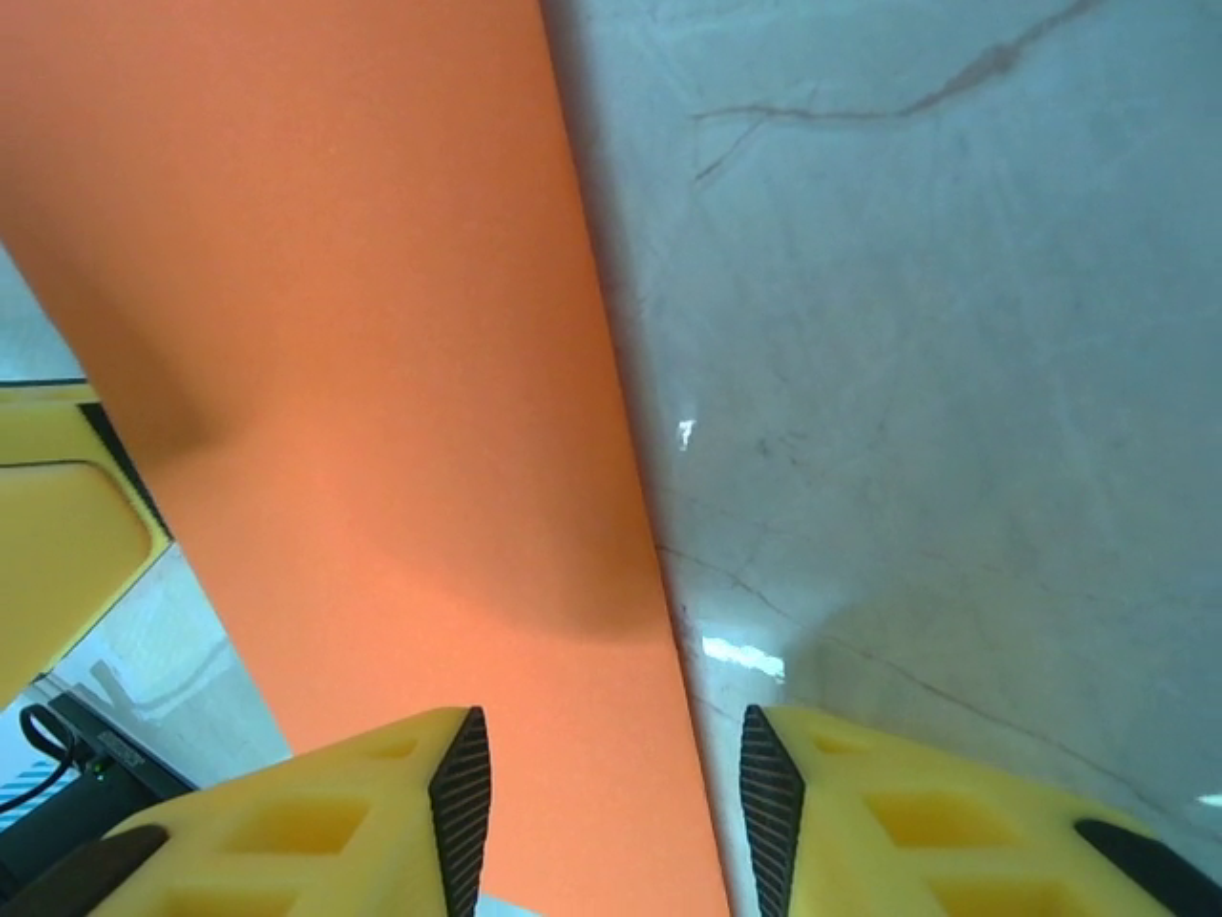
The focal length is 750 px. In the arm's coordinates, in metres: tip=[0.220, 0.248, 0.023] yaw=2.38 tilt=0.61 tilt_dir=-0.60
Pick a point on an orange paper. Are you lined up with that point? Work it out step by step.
Orange paper: pixel (294, 224)
Going straight down, the gripper lands at: (671, 673)
Offset right in the picture ≈ -0.052 m
Offset up in the picture ≈ 0.056 m
Picture right, in the arm's axes = (cos(yaw), sin(yaw)) = (cos(2.38), sin(2.38)) = (-0.724, 0.690)
Picture up, in the arm's axes = (-sin(yaw), cos(yaw)) = (-0.690, -0.724)
Move = offset right × picture right + offset up × picture up = -0.052 × (-0.724, 0.690) + 0.056 × (-0.690, -0.724) = (-0.001, -0.076) m
Target = tip + move = (0.220, 0.248) + (-0.001, -0.076) = (0.219, 0.172) m
Length of the move = √((-0.001)² + (-0.076)²) = 0.076 m
Lined up (within 0.02 m)? 0.076 ≥ 0.02, so no
